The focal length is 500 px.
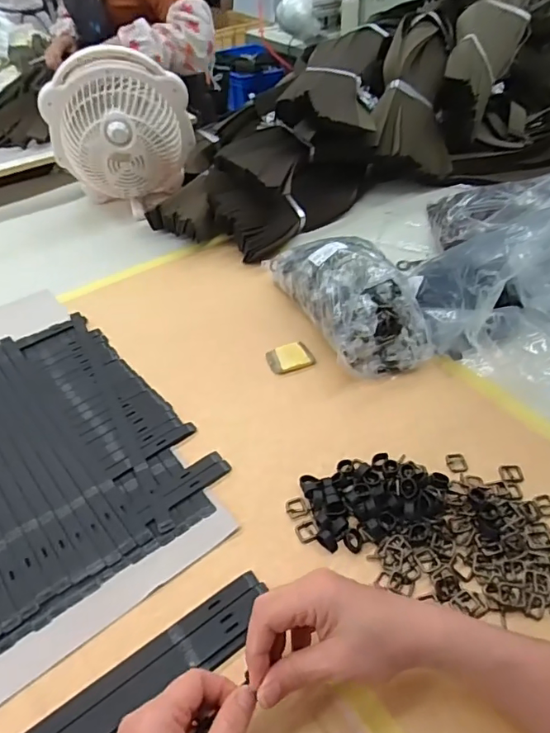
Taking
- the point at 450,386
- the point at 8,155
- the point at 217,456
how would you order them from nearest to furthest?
1. the point at 217,456
2. the point at 450,386
3. the point at 8,155

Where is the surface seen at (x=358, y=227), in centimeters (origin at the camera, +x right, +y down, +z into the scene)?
(15.8, -26.3, 93.5)

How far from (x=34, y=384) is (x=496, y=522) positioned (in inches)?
22.39

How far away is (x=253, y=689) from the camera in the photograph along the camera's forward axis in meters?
0.339

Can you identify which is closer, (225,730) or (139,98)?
(225,730)

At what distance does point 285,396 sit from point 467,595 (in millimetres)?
298

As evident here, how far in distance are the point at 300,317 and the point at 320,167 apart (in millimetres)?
402

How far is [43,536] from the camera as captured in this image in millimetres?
489

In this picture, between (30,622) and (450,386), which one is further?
(450,386)

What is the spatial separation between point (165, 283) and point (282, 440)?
37.9 centimetres

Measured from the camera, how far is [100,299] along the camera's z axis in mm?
788

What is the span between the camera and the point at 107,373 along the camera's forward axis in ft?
2.169

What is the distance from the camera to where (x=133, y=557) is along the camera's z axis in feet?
1.568

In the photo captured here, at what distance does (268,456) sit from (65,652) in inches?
10.32

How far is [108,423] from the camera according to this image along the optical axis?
0.595m

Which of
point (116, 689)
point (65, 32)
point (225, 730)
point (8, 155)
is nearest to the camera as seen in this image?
point (225, 730)

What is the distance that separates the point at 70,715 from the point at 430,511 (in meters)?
0.354

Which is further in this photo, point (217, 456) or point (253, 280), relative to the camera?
point (253, 280)

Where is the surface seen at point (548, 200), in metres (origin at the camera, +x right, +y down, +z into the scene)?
(0.402, -0.243, 0.727)

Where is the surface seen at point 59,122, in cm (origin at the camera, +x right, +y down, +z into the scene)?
(-38.8, -44.0, 89.3)

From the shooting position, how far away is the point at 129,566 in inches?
18.61

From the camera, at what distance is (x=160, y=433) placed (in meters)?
0.581

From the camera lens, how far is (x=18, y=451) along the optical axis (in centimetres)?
56.5
